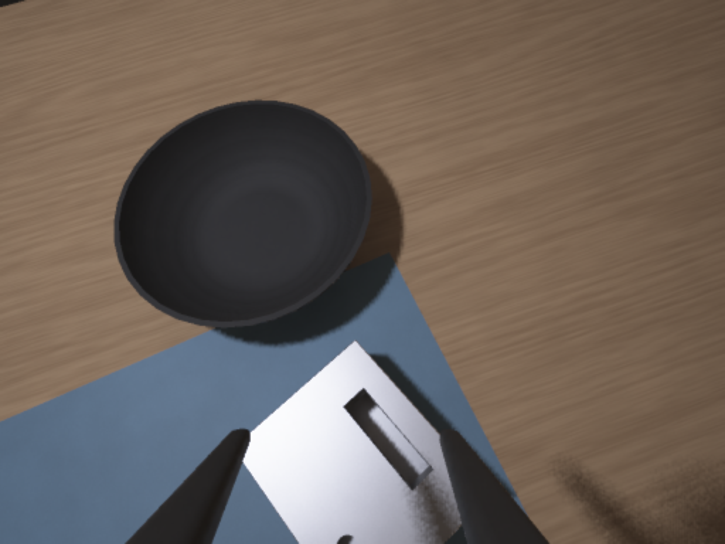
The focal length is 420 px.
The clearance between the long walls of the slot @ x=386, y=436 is 1.3 cm.
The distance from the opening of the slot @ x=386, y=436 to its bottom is 2.5 cm.
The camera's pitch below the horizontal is 68 deg.
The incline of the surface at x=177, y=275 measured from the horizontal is 42 deg.
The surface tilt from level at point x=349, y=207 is 48 deg.
